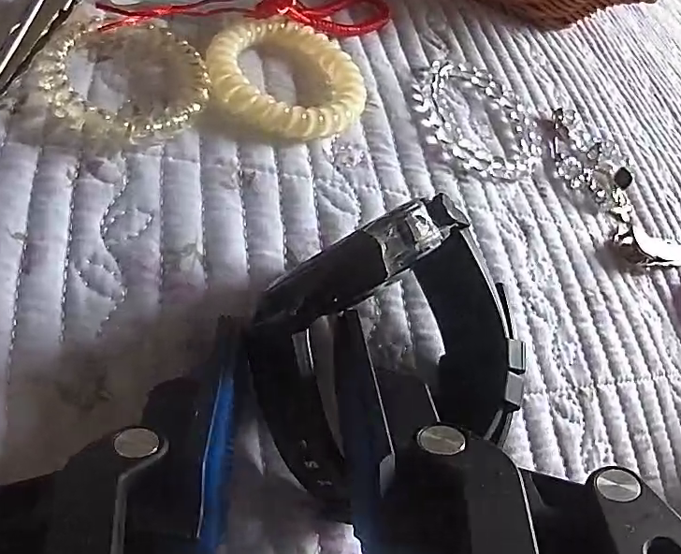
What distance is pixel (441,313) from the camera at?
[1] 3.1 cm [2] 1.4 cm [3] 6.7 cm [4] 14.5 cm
[4]
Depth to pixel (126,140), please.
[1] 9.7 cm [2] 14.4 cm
[2]
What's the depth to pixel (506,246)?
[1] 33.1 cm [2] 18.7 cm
[2]
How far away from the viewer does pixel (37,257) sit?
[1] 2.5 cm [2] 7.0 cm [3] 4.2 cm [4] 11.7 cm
[4]
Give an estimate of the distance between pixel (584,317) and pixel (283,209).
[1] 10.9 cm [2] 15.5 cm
[1]
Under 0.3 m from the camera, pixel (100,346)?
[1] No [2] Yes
[2]
